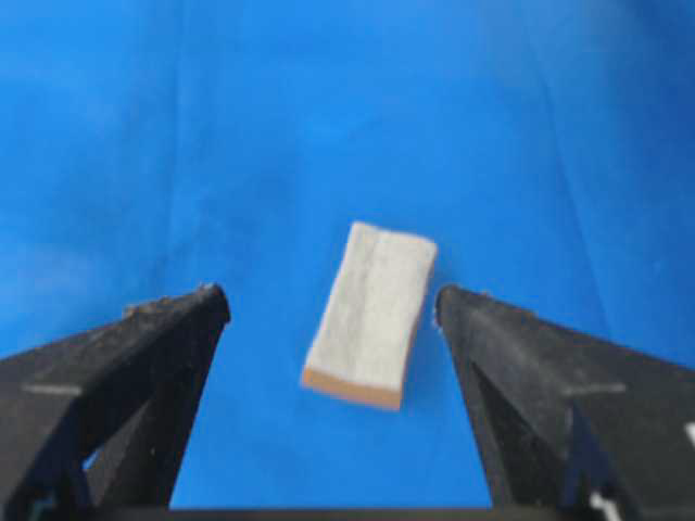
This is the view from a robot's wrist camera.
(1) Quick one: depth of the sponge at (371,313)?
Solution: 41.7 centimeters
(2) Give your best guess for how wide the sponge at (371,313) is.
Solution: 5.4 centimeters
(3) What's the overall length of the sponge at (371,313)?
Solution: 11.1 centimeters
